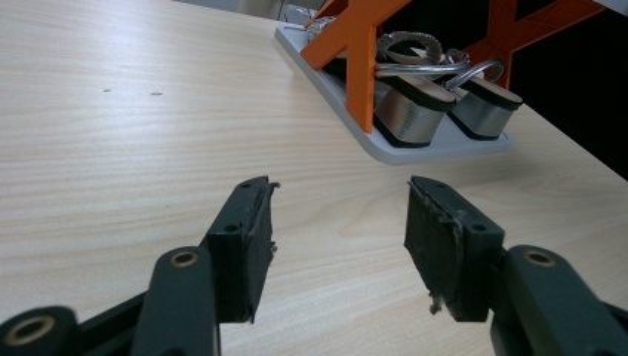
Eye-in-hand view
Q: depth of the spot at (490, 217)
1) 291 mm
2) 168 mm
A: 1) 291 mm
Q: Need depth of the spot at (176, 66) from the camera.
1) 597 mm
2) 416 mm
3) 290 mm
A: 3) 290 mm
Q: Next: the spot at (476, 242) or the spot at (105, 68), which is closer to the camera?
1) the spot at (476, 242)
2) the spot at (105, 68)
A: 1) the spot at (476, 242)
Q: What's the z-distance of the spot at (85, 278) from the camera?
1) 216 mm
2) 144 mm
A: 2) 144 mm
Q: For this image, determine the depth of the spot at (493, 208).
1) 40 mm
2) 303 mm
3) 154 mm
4) 78 mm
A: 2) 303 mm
Q: Camera-to-spot at (402, 334) range?
1) 84 mm
2) 57 mm
3) 122 mm
4) 178 mm
A: 4) 178 mm
